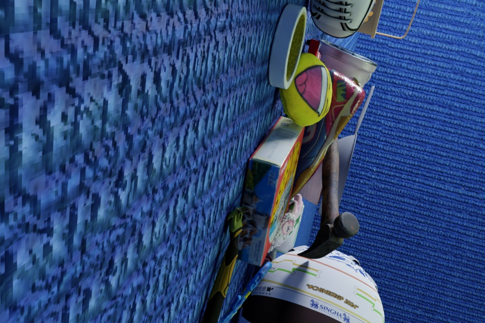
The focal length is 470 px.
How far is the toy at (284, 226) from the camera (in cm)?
78.8
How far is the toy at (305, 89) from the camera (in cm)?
61.7
